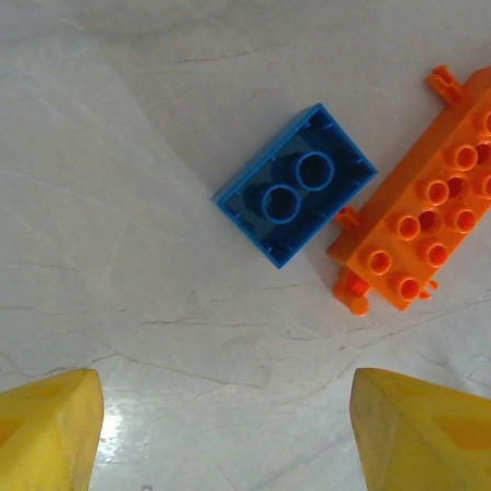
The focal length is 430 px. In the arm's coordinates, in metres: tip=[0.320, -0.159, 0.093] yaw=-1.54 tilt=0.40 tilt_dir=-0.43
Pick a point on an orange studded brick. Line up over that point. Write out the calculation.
Orange studded brick: pixel (453, 192)
Spot straight below the gripper: (188, 303)
Gap right in the image ≈ 0.098 m
Gap up in the image ≈ 0.042 m
Image right, in the arm's axes = (cos(yaw), sin(yaw)) = (cos(-1.54), sin(-1.54)) = (0.031, -1.000)
Image up, in the arm's axes = (-sin(yaw), cos(yaw)) = (1.000, 0.031)
Move = gap right × image right + gap up × image up = 0.098 × (0.031, -1.000) + 0.042 × (1.000, 0.031) = (0.045, -0.097) m
New position = tip + move = (0.320, -0.159) + (0.045, -0.097) = (0.365, -0.256) m
Distance to move = √(0.045² + (-0.097)²) = 0.107 m
Already lined up (within 0.02 m)? 0.107 ≥ 0.02, so no
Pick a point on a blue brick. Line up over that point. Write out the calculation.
Blue brick: pixel (294, 184)
Spot straight below the gripper: (188, 303)
Gap right in the image ≈ 0.035 m
Gap up in the image ≈ 0.045 m
Image right, in the arm's axes = (cos(yaw), sin(yaw)) = (cos(-1.54), sin(-1.54)) = (0.031, -1.000)
Image up, in the arm's axes = (-sin(yaw), cos(yaw)) = (1.000, 0.031)
Move = gap right × image right + gap up × image up = 0.035 × (0.031, -1.000) + 0.045 × (1.000, 0.031) = (0.046, -0.034) m
New position = tip + move = (0.320, -0.159) + (0.046, -0.034) = (0.366, -0.193) m
Distance to move = √(0.046² + (-0.034)²) = 0.057 m
Already lined up (within 0.02 m)? 0.057 ≥ 0.02, so no
